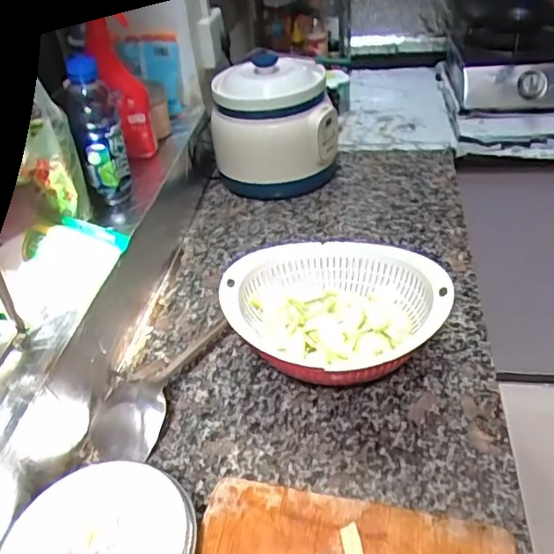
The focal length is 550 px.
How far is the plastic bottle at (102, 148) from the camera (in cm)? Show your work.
Edges: (74, 54), (122, 223)
True size ≈ 25.1 cm
Size in pixels = √((122 - 74)² + (223 - 54)²) = 176 px
Depth = focal length · true size / size in pixels = 550 · 25.1 / 176 = 78.4 cm
